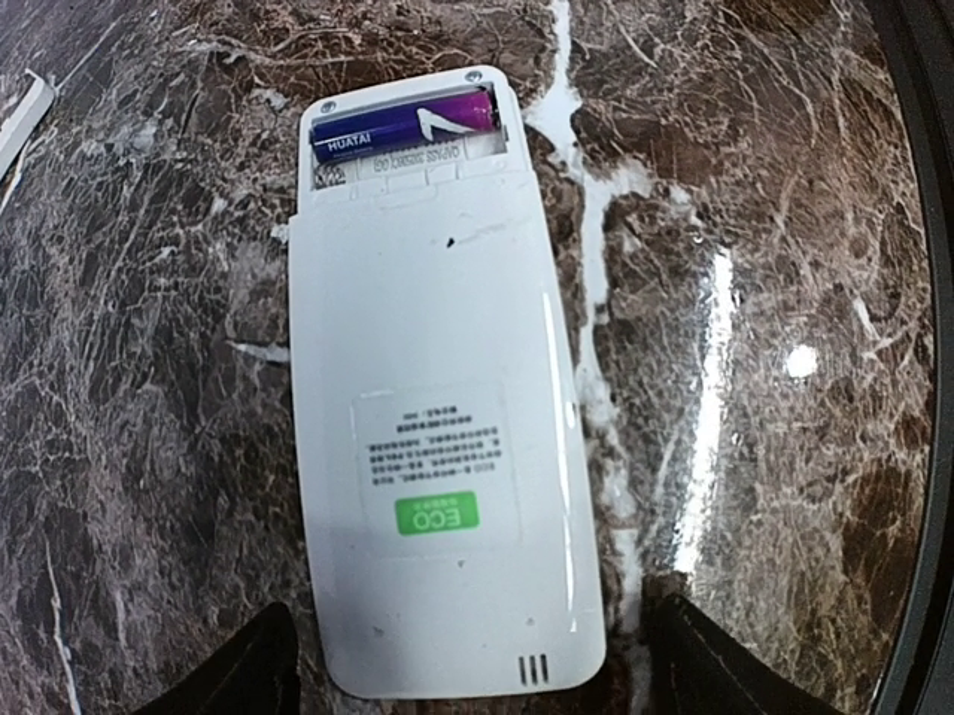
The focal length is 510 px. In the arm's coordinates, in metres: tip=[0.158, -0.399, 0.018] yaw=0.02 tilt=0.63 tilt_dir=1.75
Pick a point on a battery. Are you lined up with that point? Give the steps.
Battery: at (395, 127)
Going straight down, the gripper lands at: (476, 630)
Offset right in the image ≈ -0.016 m
Offset up in the image ≈ 0.110 m
Image right, in the arm's axes = (cos(yaw), sin(yaw)) = (cos(0.02), sin(0.02)) = (1.000, 0.020)
Image up, in the arm's axes = (-sin(yaw), cos(yaw)) = (-0.020, 1.000)
Move = offset right * image right + offset up * image up = -0.016 * (1.000, 0.020) + 0.110 * (-0.020, 1.000) = (-0.018, 0.110) m
Target = tip + move = (0.158, -0.399) + (-0.018, 0.110) = (0.140, -0.289) m
Distance to move = sqrt((-0.018)^2 + 0.110^2) = 0.111 m
Lined up (within 0.02 m)? 0.111 >= 0.02, so no
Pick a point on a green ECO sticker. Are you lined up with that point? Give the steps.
Green ECO sticker: at (441, 513)
Going straight down, the gripper lands at: (476, 630)
Offset right in the image ≈ -0.004 m
Offset up in the image ≈ 0.025 m
Image right, in the arm's axes = (cos(yaw), sin(yaw)) = (cos(0.02), sin(0.02)) = (1.000, 0.020)
Image up, in the arm's axes = (-sin(yaw), cos(yaw)) = (-0.020, 1.000)
Move = offset right * image right + offset up * image up = -0.004 * (1.000, 0.020) + 0.025 * (-0.020, 1.000) = (-0.005, 0.025) m
Target = tip + move = (0.158, -0.399) + (-0.005, 0.025) = (0.153, -0.374) m
Distance to move = sqrt((-0.005)^2 + 0.025^2) = 0.025 m
Lined up (within 0.02 m)? 0.025 >= 0.02, so no
